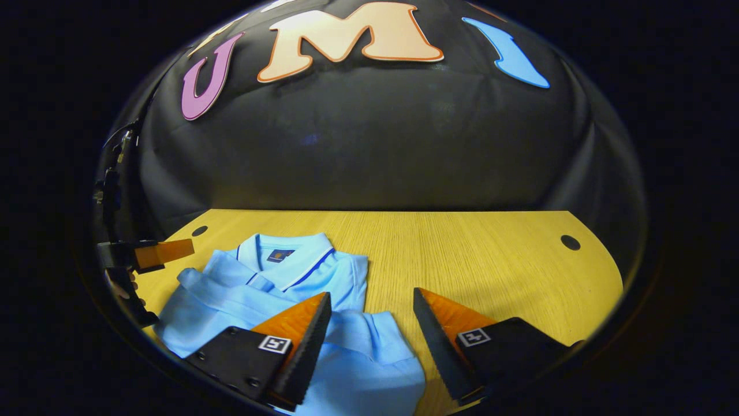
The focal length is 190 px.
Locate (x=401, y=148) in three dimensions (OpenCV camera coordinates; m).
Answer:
(0.058, -0.133, 0.310)

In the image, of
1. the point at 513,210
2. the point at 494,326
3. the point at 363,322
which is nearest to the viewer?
the point at 494,326

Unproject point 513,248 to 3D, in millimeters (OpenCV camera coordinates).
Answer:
(242, 67, 234)

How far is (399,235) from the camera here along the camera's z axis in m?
0.307

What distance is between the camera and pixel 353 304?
17.0 centimetres

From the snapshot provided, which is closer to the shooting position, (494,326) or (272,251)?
(494,326)

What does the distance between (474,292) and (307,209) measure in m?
0.379

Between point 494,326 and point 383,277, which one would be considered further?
point 383,277

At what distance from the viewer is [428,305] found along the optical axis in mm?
111

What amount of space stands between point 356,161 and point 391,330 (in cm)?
30.7

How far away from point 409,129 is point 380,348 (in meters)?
0.352

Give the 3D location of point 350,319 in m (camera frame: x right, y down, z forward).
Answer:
(-0.018, 0.113, 0.145)

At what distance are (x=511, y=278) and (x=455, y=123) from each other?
0.991 feet

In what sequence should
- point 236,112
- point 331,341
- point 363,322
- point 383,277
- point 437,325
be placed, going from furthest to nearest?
point 236,112 → point 383,277 → point 363,322 → point 331,341 → point 437,325

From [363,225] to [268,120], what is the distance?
1.021 ft

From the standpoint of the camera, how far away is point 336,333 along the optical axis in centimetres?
12.9

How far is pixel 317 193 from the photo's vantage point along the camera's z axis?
0.378 meters

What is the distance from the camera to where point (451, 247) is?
26.2cm

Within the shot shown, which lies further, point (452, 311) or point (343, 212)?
point (343, 212)

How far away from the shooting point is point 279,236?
32.5 cm

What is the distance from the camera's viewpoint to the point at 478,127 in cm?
26.6

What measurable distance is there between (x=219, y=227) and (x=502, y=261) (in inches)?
24.50

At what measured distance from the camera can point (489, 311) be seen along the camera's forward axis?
14.6 cm
